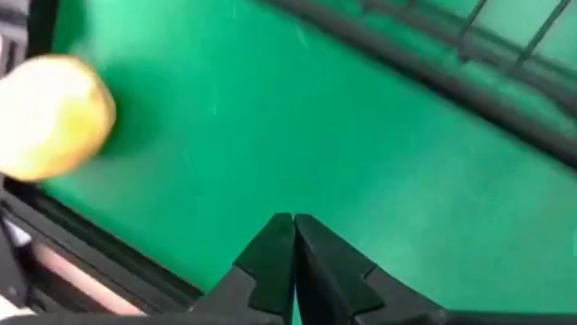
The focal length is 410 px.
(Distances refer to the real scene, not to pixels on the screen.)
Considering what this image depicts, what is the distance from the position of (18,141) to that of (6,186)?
3.19 inches

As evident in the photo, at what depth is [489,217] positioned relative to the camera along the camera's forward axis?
18.6 cm

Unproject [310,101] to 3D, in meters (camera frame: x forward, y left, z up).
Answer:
(0.198, -0.010, 0.030)

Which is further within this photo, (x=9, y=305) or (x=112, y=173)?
(x=9, y=305)

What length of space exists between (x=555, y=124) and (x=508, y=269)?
0.066 metres

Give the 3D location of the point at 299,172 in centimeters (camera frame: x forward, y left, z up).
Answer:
(20.8, -0.5, -0.5)

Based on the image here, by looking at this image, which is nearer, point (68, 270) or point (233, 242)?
point (233, 242)

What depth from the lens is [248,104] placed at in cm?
20.8

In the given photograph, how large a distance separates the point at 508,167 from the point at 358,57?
8.0 centimetres

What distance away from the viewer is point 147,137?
23.0 cm

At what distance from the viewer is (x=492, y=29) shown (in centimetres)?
17.0

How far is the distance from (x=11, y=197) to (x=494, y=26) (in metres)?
0.288

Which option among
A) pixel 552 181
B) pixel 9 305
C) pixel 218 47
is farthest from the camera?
pixel 9 305

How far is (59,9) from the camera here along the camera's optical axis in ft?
0.752

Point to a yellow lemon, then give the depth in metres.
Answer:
(44, 117), 0.193 metres

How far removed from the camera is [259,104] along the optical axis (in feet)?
0.677

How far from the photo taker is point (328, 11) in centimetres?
18.6

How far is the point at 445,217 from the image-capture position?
0.191 meters
